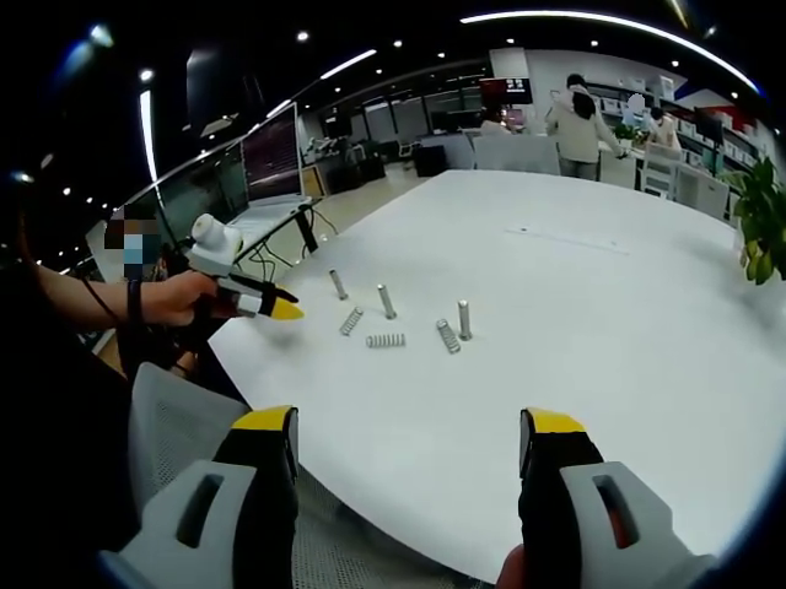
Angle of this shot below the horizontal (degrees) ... 36
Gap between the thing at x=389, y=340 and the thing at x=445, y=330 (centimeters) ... 5
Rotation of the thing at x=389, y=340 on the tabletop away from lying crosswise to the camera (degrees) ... 11
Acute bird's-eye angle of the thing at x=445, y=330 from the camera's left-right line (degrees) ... 78
